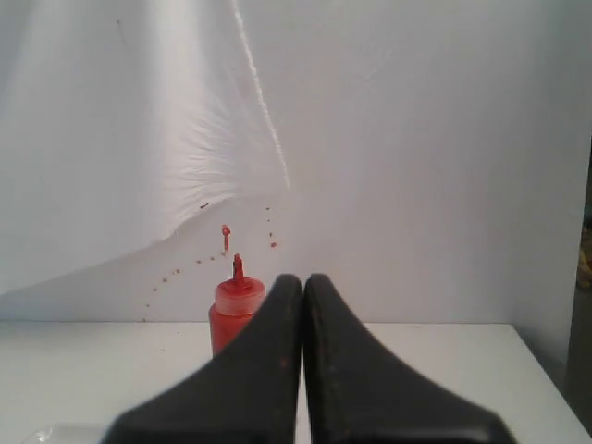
<question>If I'm looking through this camera, how far away is the spot at pixel (100, 128)? (Unit: m) Tell me briefly.</question>
<answer>Looks like 0.664m.</answer>
<question>I need to know if the spot at pixel (474, 158) is closer than 0.3m to the camera.</question>
<answer>nope</answer>
<question>How far off is the spot at pixel (363, 300) from whoever took this picture? (Unit: m) Tell me briefly.</question>
<answer>It's about 0.759m away.</answer>
<question>Estimate the distance from the camera to the spot at pixel (129, 220). (Unit: m) Tell me briefly.</question>
<answer>It's 0.674m away.</answer>
